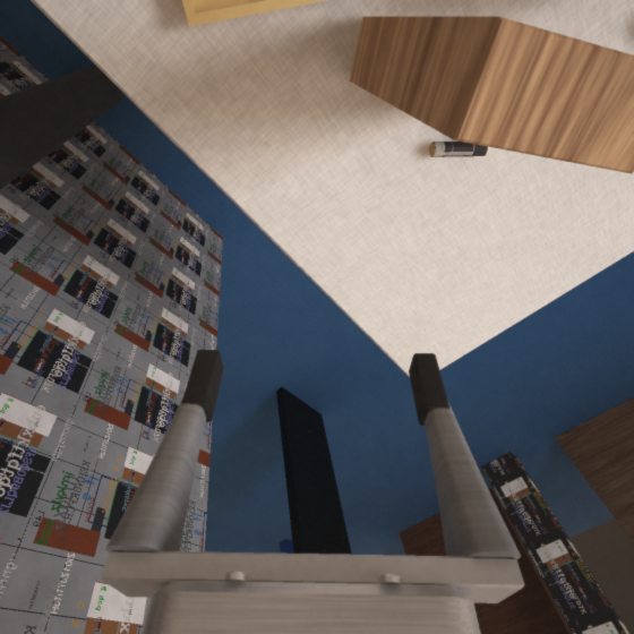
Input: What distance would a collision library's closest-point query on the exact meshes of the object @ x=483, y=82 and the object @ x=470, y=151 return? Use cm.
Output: 2
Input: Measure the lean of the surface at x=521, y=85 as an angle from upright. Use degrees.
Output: 90
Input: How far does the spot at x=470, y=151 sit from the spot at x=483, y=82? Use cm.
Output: 18
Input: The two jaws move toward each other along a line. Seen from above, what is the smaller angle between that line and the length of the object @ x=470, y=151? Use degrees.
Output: 1
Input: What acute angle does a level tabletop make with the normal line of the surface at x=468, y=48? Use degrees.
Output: 0
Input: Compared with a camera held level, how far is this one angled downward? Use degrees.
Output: 51
